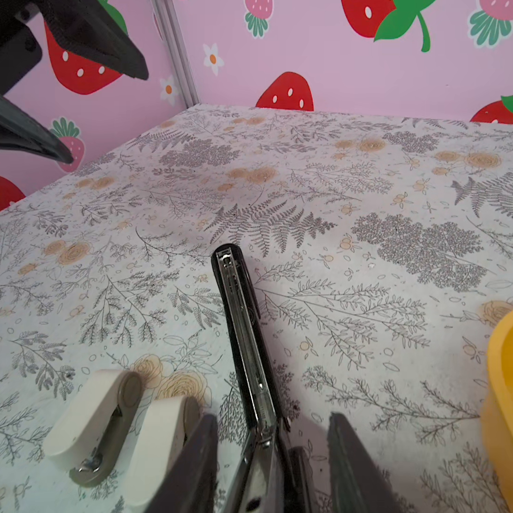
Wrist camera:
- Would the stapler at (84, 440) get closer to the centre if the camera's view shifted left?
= yes
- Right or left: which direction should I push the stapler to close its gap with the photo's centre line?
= right
